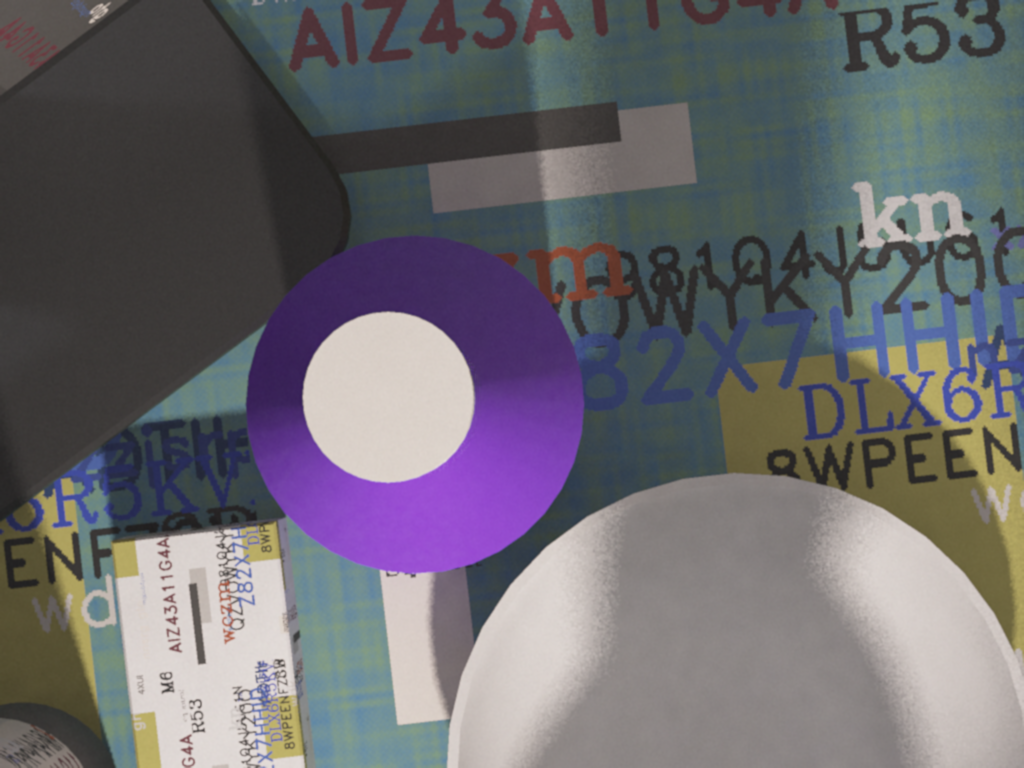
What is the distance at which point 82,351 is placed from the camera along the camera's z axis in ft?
2.331

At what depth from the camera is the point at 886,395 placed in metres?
0.720

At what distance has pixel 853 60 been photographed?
722 mm

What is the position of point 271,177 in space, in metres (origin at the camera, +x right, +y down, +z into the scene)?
(-0.072, -0.062, 0.712)

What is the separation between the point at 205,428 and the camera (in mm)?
720

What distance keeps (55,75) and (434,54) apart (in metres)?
0.114

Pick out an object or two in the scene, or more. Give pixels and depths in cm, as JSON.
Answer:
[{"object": "bottle", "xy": [414, 404], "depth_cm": 41.9}]

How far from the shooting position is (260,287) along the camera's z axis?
71.1cm

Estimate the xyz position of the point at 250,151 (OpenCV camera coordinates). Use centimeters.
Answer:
(-7.8, -7.0, 71.2)

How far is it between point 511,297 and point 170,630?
0.212 m

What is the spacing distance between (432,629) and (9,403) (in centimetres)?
14.4

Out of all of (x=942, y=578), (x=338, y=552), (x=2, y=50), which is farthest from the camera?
(x=942, y=578)

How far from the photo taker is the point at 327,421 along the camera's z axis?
419 millimetres

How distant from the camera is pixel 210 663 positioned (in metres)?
0.685

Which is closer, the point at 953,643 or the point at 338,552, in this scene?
the point at 338,552

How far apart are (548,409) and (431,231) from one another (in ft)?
0.705

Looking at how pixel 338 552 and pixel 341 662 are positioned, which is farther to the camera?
pixel 341 662

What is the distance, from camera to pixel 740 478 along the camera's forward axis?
677mm
